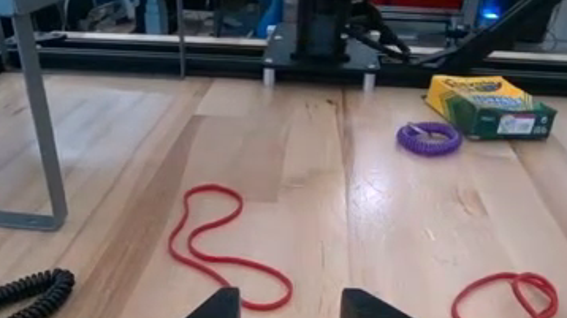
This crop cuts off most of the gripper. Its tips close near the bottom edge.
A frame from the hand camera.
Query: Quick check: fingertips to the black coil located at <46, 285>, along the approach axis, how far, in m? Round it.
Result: 0.14 m
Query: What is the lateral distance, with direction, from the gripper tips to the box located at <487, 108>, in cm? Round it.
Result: 19 cm to the right
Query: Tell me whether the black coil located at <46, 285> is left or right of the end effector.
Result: Left
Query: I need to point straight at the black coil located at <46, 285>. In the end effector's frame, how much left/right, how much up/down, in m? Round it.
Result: 0.11 m to the left, then 0.06 m down
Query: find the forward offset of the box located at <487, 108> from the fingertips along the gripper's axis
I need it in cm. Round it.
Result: 34 cm
